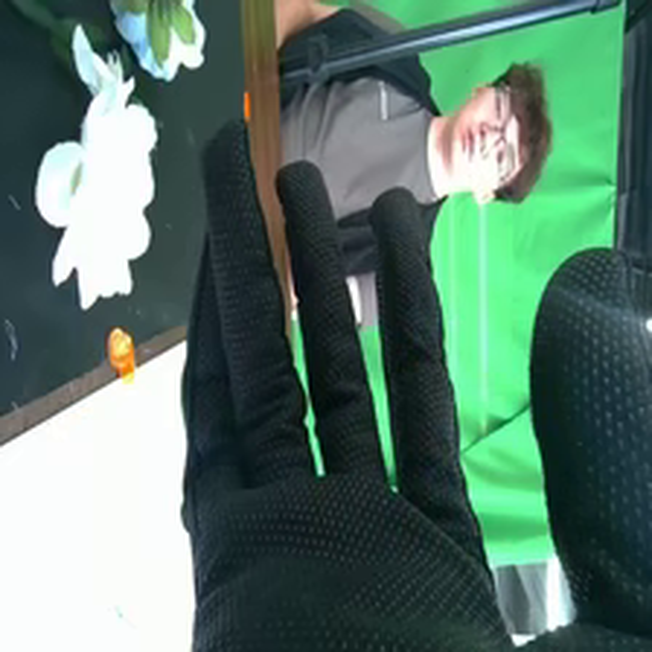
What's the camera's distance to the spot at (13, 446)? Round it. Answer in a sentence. From where the picture was taken, the spot at (13, 446) is about 0.14 meters away.
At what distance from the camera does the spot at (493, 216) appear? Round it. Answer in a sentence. Measured from the camera, the spot at (493, 216) is 1.36 meters away.
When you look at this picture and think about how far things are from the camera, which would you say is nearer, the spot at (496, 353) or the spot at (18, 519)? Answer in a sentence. Between the spot at (18, 519) and the spot at (496, 353), the nearer to the camera turns out to be the spot at (18, 519).
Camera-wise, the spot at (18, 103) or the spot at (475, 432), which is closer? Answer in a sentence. When the spot at (18, 103) and the spot at (475, 432) are compared by distance to the camera, the closer is the spot at (18, 103).
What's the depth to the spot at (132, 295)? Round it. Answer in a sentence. In this image, the depth of the spot at (132, 295) is roughly 0.20 meters.
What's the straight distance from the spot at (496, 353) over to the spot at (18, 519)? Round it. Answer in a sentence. A straight line from the spot at (496, 353) to the spot at (18, 519) would be 1.53 meters long.
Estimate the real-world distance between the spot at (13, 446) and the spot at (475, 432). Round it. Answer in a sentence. Between the spot at (13, 446) and the spot at (475, 432), the distance is 1.55 meters.
